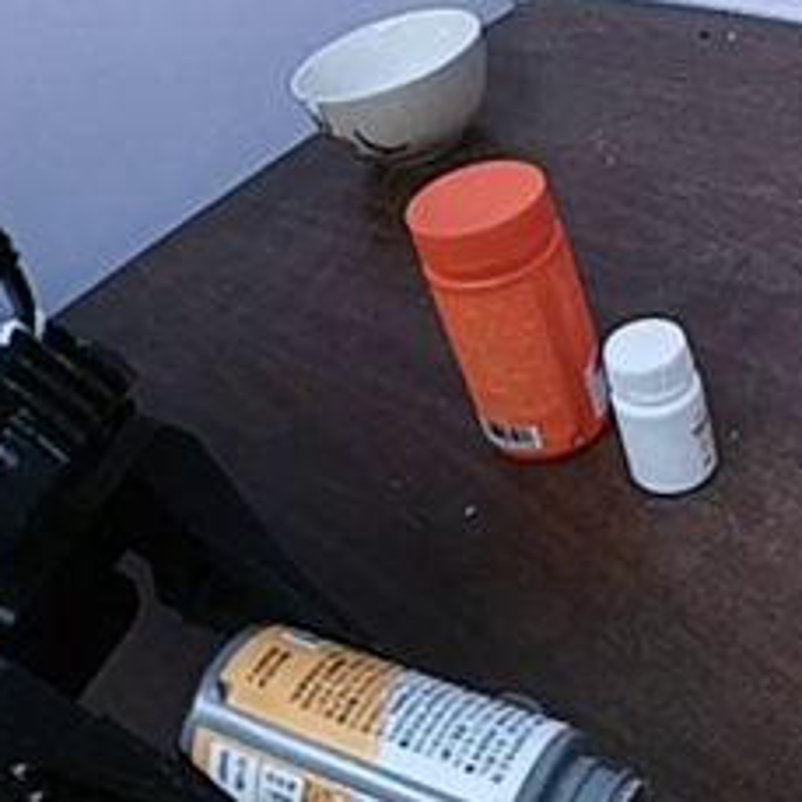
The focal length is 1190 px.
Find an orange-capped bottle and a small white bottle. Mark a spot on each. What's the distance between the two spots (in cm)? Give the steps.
Orange-capped bottle: at (485, 222), depth ≈ 38.7 cm
Small white bottle: at (656, 393), depth ≈ 38.9 cm
Offset in the image plane ≈ 8.2 cm
Depth offset = 38.9 − 38.7 = 0.2 cm
Total distance = √(offset in the image plane² + depth offset²) = √(8.2² + 0.2²) = 8.2 cm
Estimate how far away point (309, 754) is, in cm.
26.2
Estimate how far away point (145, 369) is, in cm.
62.4
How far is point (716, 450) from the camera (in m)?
0.425
